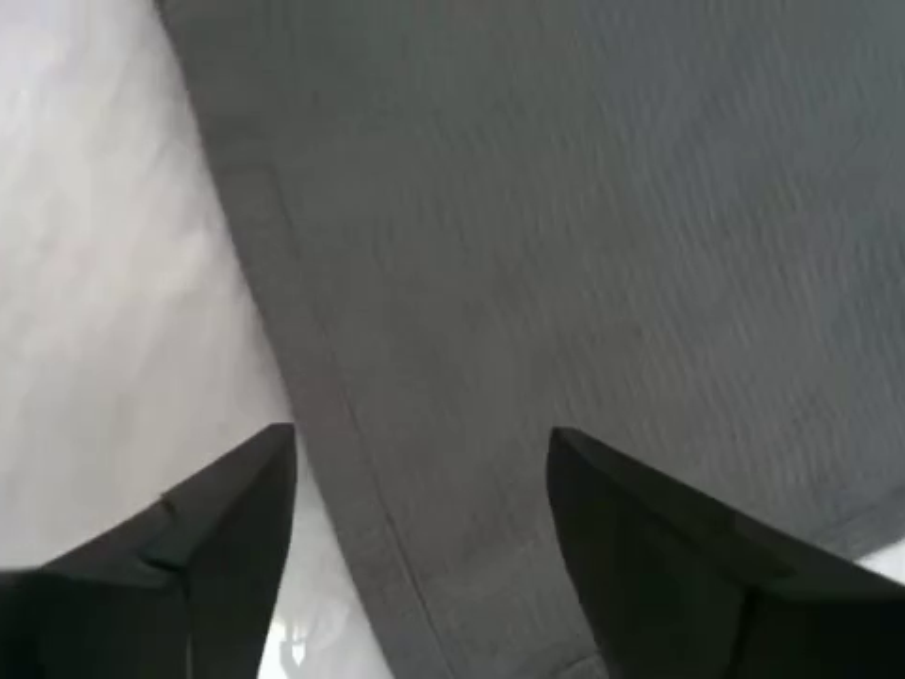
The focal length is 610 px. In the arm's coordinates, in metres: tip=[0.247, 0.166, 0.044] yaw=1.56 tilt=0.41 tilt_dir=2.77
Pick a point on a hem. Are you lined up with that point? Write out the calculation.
Hem: pixel (329, 434)
Spot straight below the gripper: (382, 418)
Gap right in the picture ≈ -0.014 m
Gap up in the picture ≈ -0.004 m
Picture right, in the arm's axes = (cos(yaw), sin(yaw)) = (cos(1.56), sin(1.56)) = (0.011, 1.000)
Picture up, in the arm's axes = (-sin(yaw), cos(yaw)) = (-1.000, 0.011)
Move = gap right × picture right + gap up × picture up = -0.014 × (0.011, 1.000) + (-0.004) × (-1.000, 0.011) = (0.004, -0.014) m
Goal = tip + move = (0.247, 0.166) + (0.004, -0.014) = (0.251, 0.152) m
Length of the move = √(0.004² + (-0.014)²) = 0.015 m
Lined up (within 0.02 m)? 0.015 < 0.02, so yes
